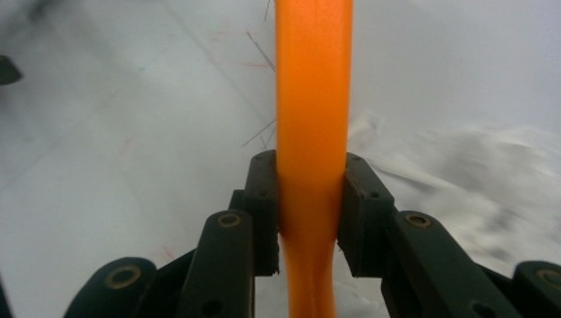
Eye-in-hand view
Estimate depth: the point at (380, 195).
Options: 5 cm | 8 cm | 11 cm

8 cm

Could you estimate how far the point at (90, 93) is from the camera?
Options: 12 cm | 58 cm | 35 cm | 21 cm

21 cm

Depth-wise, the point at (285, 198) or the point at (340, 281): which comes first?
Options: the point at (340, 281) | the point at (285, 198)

the point at (285, 198)

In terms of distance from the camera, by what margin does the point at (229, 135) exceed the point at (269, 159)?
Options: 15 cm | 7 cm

7 cm

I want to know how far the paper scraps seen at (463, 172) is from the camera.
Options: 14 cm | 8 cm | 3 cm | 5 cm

14 cm

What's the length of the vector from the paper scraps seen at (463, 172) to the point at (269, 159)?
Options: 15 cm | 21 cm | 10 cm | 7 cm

10 cm

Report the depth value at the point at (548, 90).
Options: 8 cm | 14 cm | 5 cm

14 cm

